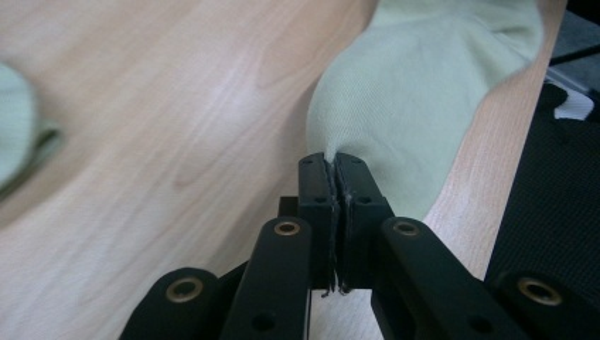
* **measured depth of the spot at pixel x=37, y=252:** 10.8 centimetres.
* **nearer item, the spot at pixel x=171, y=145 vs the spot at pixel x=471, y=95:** The spot at pixel x=171, y=145.
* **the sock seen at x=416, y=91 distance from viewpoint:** 13.5 centimetres.
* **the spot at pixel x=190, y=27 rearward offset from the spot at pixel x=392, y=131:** 3.3 centimetres.
